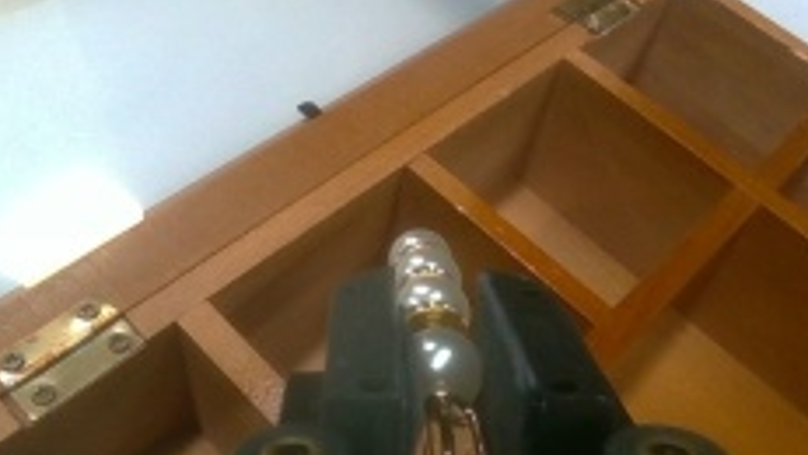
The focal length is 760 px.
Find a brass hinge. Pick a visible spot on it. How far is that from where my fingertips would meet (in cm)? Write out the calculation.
Where the fingertips would meet: pixel (428, 337), depth ≈ 11.4 cm
Brass hinge: pixel (89, 341), depth ≈ 14.1 cm
Ahead = object depth - fingertip depth = 14.1 - 11.4 = 2.7 cm
Right of the fingertips ≈ -6.1 cm
Down from the fingertips ≈ 0.3 cm
Total distance = √(ahead² + right² + down²) = √(2.7² + (-6.1)² + 0.3²) = 6.7 cm
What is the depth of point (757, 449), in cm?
20.5
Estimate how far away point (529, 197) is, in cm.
23.9
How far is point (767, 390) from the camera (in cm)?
21.6
